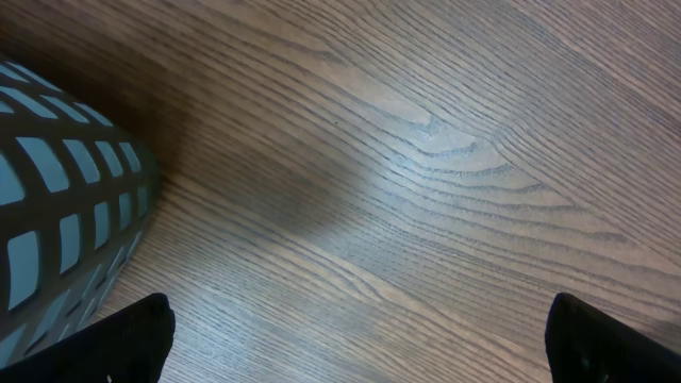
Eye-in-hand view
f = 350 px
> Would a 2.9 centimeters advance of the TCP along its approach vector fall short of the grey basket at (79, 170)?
Yep.
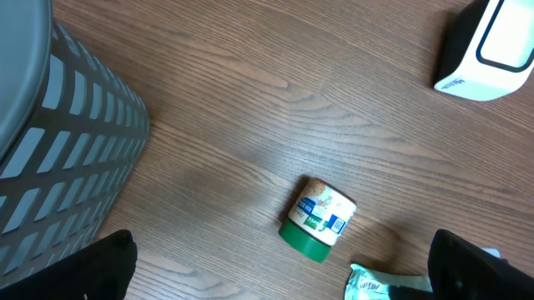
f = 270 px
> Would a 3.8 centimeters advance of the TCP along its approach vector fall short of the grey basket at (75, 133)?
Yep.
